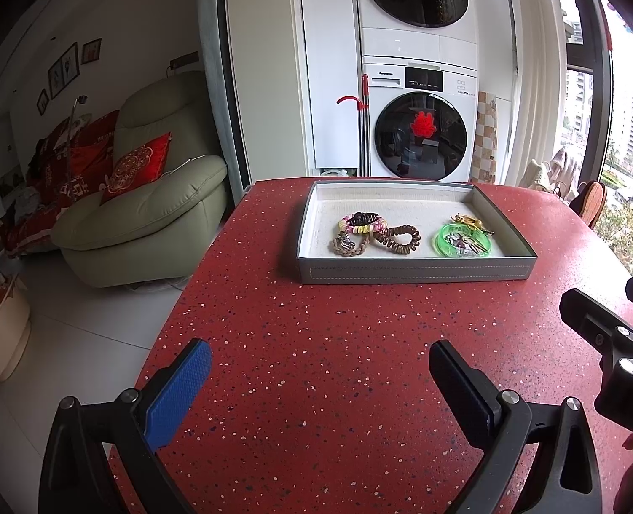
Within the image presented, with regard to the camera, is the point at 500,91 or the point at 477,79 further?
the point at 500,91

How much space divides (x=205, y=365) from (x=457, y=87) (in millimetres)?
1426

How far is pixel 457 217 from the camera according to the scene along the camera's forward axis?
1.117ft

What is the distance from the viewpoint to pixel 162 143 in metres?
1.12

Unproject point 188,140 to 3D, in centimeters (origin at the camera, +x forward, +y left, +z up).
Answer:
(116.7, 68.0, 62.5)

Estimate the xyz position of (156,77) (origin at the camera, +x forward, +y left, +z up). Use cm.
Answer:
(139.1, 126.6, 143.3)

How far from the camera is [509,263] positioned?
0.781ft

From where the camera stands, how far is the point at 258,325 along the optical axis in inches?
9.67

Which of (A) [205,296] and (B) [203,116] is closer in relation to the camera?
(A) [205,296]

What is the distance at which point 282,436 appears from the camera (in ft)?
0.51

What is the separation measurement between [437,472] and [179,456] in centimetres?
19.5

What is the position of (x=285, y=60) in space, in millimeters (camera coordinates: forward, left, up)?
(767, 118, 736)

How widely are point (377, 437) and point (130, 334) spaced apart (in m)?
1.17

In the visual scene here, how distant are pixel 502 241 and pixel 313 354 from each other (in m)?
0.31

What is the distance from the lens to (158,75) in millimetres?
1382

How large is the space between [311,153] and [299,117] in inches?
9.37

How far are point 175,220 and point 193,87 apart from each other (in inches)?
35.69

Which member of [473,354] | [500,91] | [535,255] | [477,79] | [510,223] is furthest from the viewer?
[500,91]

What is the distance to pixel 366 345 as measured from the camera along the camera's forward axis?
216 mm

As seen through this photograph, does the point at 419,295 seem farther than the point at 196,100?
No

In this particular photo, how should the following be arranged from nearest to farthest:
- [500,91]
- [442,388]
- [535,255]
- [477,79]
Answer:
[442,388] < [535,255] < [477,79] < [500,91]

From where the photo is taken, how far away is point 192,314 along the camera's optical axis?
262 millimetres

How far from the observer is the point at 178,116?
3.783ft
